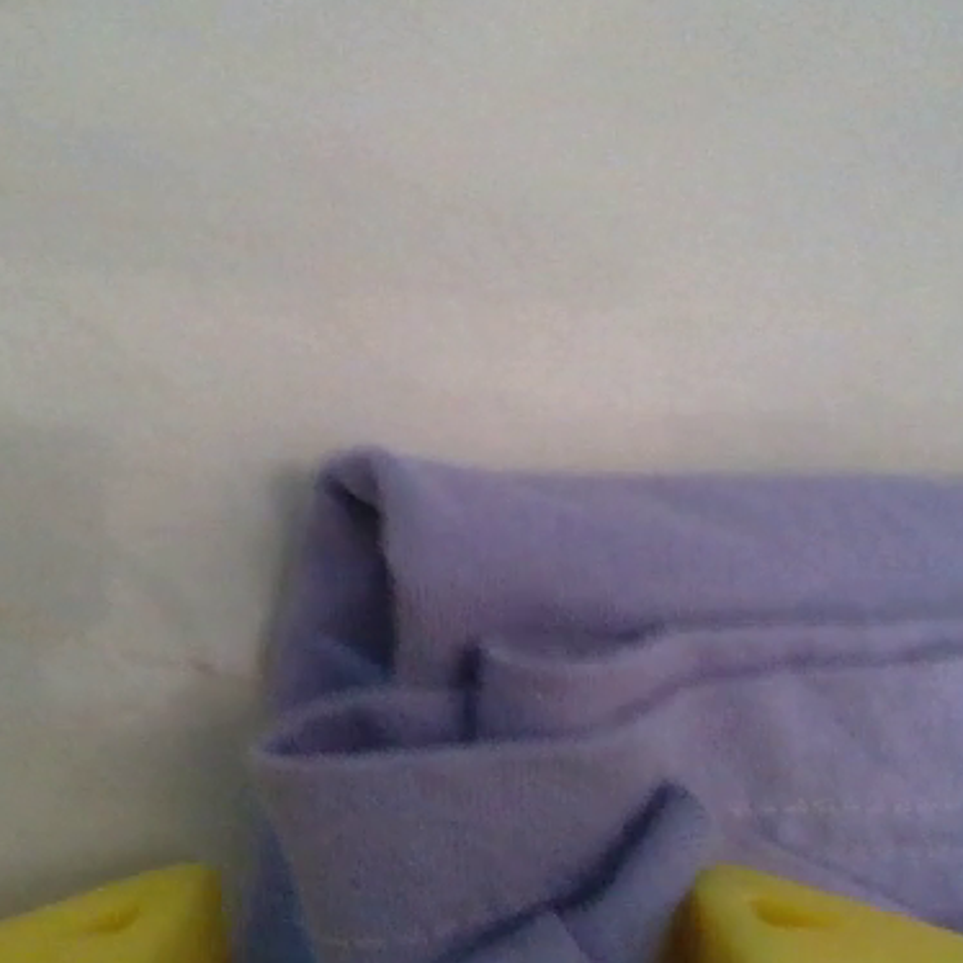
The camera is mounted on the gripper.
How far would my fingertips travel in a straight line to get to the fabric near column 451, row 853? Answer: About 1.6 cm straight-line.
